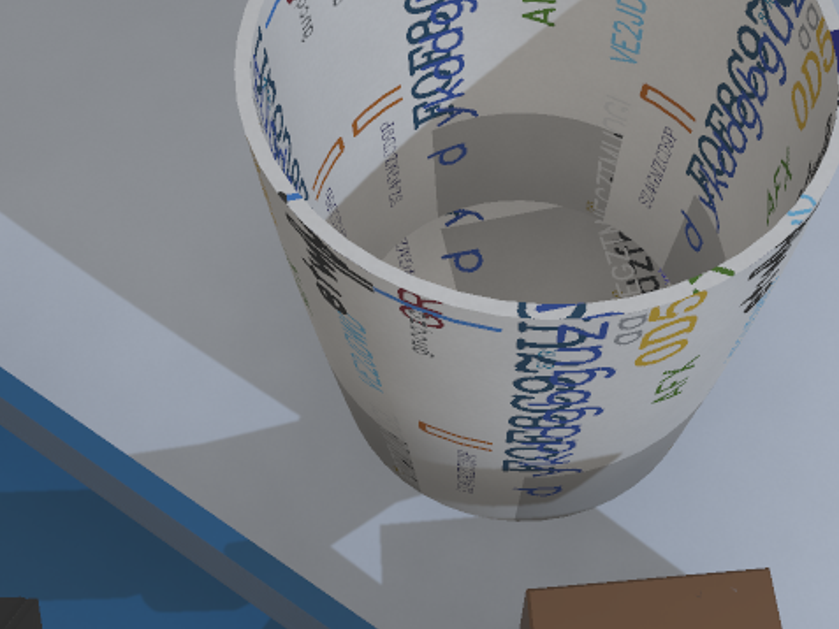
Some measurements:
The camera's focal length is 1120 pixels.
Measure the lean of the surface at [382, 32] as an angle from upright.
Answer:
roughly 3°
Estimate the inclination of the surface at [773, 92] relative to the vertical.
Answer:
roughly 2°
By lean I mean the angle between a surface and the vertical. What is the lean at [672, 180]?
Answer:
roughly 4°
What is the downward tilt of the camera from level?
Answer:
roughly 61°
